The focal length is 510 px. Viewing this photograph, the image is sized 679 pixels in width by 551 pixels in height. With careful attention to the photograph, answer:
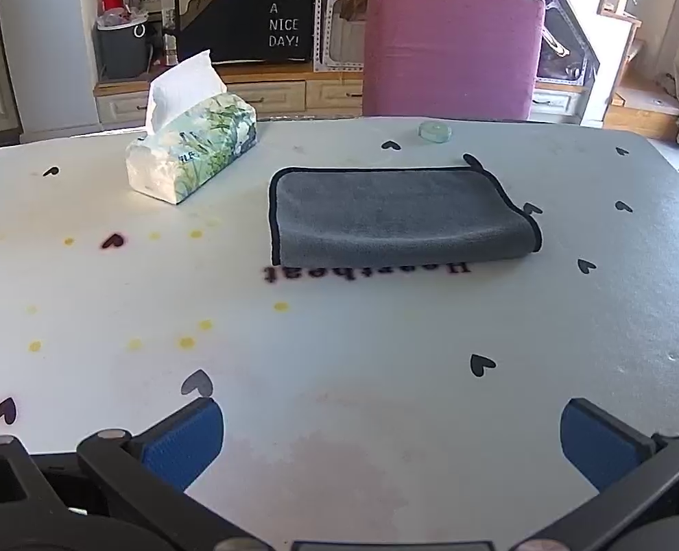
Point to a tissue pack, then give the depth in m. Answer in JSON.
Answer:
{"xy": [195, 146], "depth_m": 0.590}

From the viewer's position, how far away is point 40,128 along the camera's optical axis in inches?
82.94

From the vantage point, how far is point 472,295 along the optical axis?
51.1 centimetres

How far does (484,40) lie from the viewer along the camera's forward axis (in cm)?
187.2

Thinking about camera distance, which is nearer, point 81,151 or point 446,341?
point 446,341

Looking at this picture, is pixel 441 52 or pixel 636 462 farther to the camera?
pixel 441 52

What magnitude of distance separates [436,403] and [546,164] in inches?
18.44

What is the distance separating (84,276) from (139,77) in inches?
76.76

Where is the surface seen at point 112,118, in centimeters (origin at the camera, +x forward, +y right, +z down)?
(214.6, -107.3, -72.4)

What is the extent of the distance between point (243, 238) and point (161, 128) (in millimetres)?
173

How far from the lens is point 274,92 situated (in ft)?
7.17

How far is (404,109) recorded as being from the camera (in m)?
2.00

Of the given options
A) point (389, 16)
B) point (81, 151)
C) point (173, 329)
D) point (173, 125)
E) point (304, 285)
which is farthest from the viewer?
point (389, 16)

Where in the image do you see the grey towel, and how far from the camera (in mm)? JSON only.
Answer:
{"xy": [400, 216], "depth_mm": 584}

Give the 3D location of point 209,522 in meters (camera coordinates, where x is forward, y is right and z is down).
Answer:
(0.070, -0.021, 0.037)

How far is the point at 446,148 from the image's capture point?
2.398ft

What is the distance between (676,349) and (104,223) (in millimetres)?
673

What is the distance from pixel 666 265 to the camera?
562 millimetres

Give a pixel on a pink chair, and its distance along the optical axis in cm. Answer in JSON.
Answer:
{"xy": [450, 47], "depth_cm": 187.6}

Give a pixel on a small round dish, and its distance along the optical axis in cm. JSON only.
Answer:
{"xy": [435, 131], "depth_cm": 75.6}

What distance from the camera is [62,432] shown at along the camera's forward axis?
37.6 cm

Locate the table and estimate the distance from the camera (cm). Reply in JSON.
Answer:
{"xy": [666, 303], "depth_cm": 51.1}
